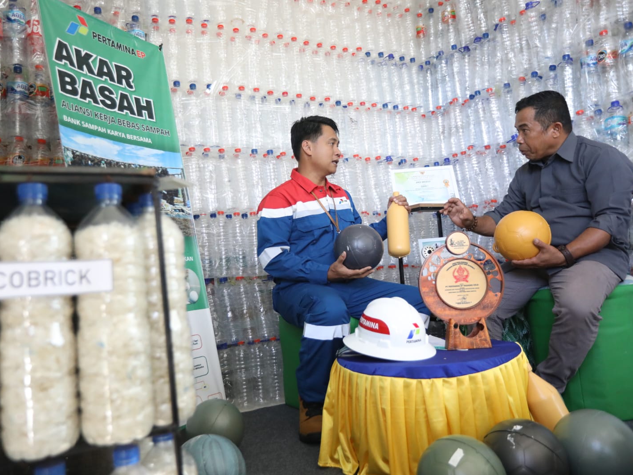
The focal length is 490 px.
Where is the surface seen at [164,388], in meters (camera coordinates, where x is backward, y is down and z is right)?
(-1.09, 0.34, -0.35)

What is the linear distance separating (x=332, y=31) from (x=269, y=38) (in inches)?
24.9

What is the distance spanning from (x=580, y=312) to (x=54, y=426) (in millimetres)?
2215

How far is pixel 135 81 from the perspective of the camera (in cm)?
286

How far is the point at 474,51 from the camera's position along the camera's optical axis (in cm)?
409

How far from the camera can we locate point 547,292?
101 inches

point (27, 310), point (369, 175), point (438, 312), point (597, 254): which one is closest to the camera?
point (27, 310)

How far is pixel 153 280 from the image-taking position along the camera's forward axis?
1099mm

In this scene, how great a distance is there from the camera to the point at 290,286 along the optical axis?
8.83 feet

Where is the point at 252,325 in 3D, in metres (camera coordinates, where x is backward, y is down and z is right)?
(-3.47, 0.63, -0.46)

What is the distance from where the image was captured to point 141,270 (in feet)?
3.42

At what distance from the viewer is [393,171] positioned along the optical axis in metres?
3.42

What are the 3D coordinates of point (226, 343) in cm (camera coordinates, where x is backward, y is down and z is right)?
(-335, 74, -63)

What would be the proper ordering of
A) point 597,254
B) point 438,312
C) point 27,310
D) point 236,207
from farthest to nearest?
1. point 236,207
2. point 597,254
3. point 438,312
4. point 27,310

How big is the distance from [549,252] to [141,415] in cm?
215

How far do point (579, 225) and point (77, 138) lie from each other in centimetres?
269

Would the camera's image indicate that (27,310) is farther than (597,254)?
No

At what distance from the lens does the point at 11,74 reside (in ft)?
8.98

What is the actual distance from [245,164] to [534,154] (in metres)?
1.95

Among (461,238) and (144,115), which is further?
(144,115)

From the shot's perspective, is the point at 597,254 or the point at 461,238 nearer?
the point at 461,238

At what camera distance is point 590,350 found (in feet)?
7.80

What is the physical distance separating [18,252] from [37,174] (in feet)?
0.53
